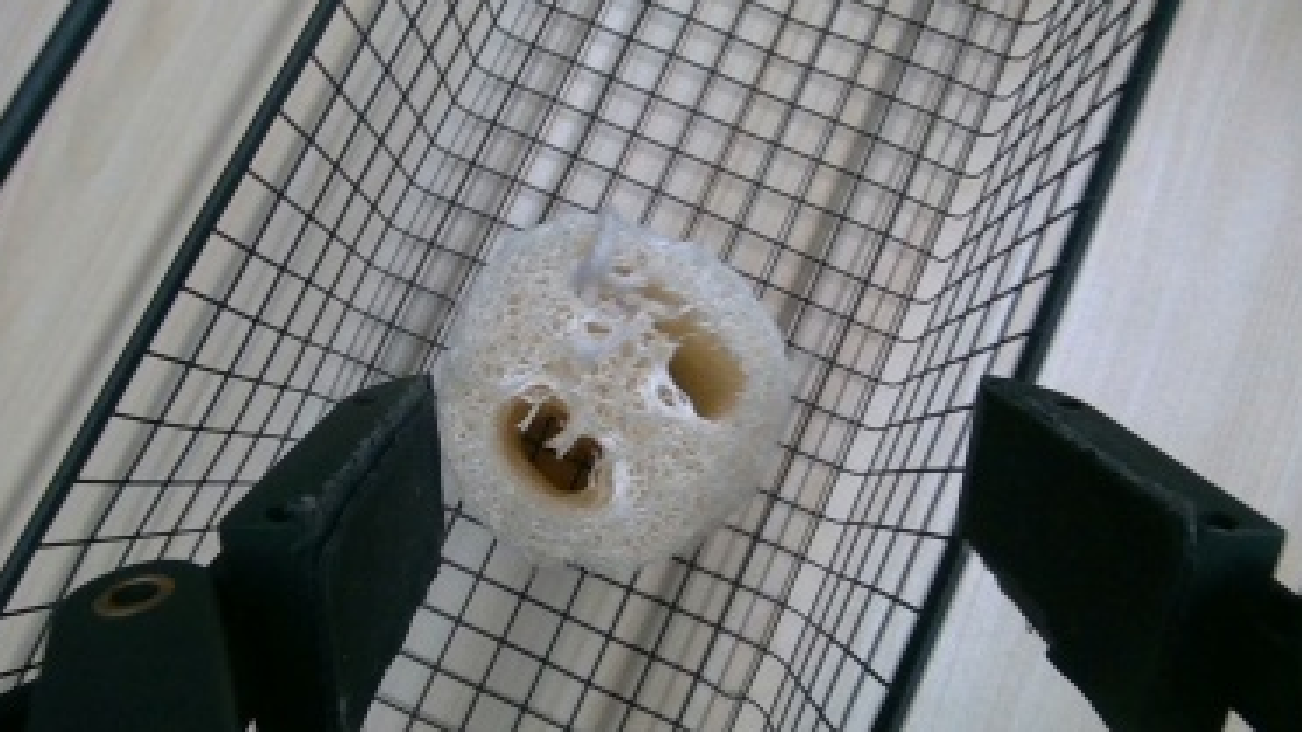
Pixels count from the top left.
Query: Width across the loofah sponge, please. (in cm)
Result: 5.8 cm
